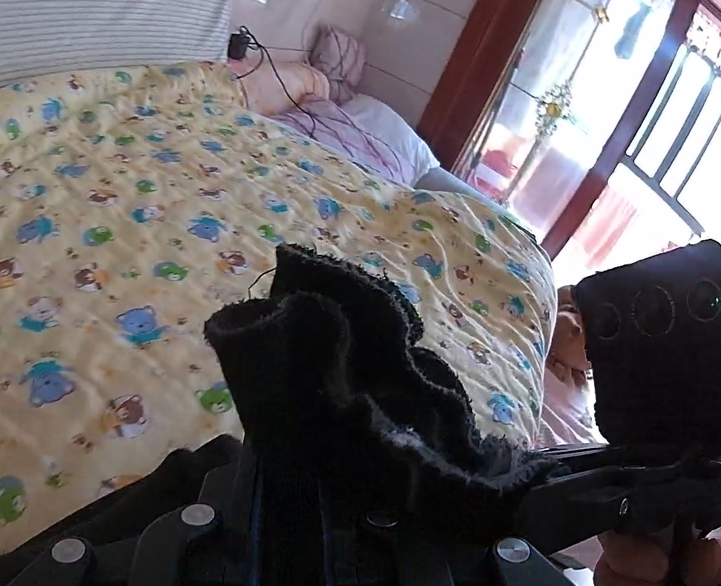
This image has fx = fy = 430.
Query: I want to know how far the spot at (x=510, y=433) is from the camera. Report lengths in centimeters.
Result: 32.9 centimeters
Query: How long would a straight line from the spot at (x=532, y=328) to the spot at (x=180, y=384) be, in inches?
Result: 15.4 inches
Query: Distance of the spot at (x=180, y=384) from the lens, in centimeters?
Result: 24.0 centimeters
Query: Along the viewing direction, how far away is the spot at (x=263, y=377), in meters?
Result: 0.084 meters
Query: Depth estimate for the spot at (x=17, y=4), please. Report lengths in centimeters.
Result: 29.8 centimeters
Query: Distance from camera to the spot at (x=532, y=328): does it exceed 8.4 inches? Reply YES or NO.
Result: YES
